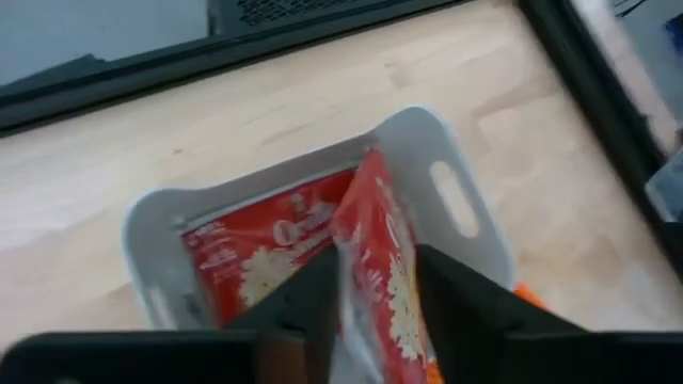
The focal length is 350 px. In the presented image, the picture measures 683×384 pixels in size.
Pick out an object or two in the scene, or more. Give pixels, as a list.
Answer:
- red popcorn packet (380,256)

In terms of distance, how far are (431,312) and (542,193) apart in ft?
1.049

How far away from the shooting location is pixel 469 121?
34.0cm

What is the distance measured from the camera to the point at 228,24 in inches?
10.40

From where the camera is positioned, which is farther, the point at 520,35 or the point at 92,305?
the point at 520,35

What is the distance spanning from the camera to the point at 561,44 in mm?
403

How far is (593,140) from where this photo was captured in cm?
40.2

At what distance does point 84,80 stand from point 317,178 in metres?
0.163

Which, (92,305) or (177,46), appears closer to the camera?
(92,305)

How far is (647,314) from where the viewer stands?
366 mm

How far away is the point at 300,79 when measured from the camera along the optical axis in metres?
0.284

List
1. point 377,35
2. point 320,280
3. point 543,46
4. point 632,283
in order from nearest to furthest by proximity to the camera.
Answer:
point 320,280
point 377,35
point 632,283
point 543,46

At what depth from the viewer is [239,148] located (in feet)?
0.831

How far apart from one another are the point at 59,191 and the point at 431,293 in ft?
0.759

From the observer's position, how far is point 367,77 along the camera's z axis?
30.8 centimetres

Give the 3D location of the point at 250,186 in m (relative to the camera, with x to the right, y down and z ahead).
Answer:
(-0.060, -0.006, 0.220)

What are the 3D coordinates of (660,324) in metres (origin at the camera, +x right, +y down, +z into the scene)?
(0.340, 0.140, 0.369)
